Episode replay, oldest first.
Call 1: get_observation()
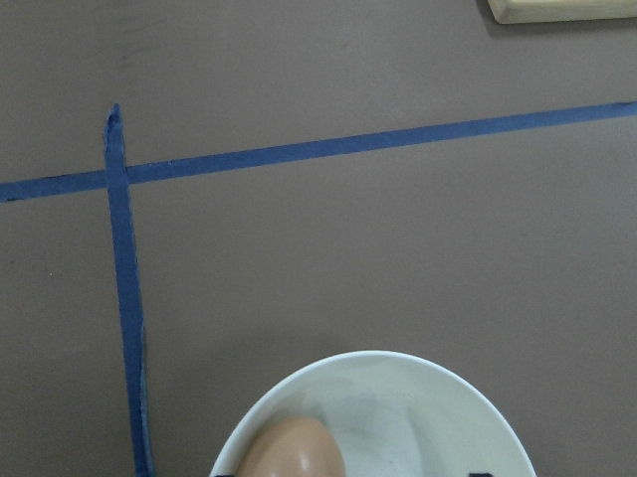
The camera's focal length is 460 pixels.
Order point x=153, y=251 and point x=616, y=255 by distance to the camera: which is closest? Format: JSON {"result": "point x=153, y=251"}
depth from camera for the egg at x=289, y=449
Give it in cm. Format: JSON {"result_cm": 16.8}
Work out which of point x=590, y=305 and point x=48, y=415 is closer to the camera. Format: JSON {"result": "point x=48, y=415"}
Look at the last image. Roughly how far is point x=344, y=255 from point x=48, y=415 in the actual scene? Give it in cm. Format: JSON {"result_cm": 14.8}
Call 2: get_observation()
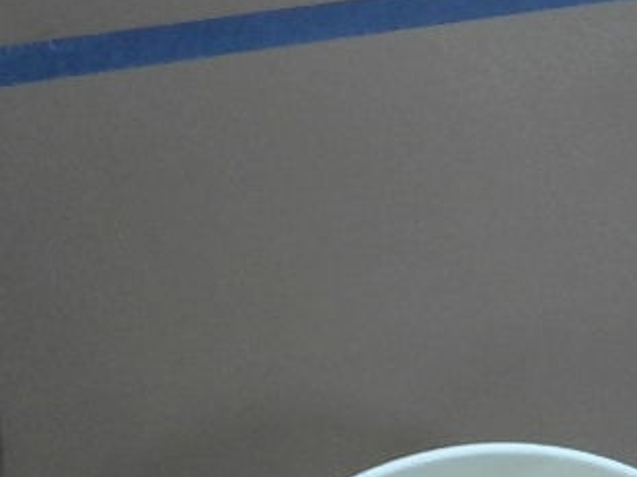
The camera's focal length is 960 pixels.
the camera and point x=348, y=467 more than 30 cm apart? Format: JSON {"result": false}
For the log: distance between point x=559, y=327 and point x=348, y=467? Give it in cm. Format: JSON {"result_cm": 5.7}
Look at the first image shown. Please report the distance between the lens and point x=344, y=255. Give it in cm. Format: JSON {"result_cm": 23.4}
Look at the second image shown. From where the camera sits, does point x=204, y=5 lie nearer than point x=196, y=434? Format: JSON {"result": false}
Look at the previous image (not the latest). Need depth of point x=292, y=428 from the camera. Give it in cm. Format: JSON {"result_cm": 17.5}
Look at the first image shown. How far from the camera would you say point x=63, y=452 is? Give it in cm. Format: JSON {"result_cm": 19.1}
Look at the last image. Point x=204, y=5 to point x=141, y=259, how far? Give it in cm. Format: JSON {"result_cm": 6.6}
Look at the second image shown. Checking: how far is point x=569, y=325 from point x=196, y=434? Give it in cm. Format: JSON {"result_cm": 8.6}
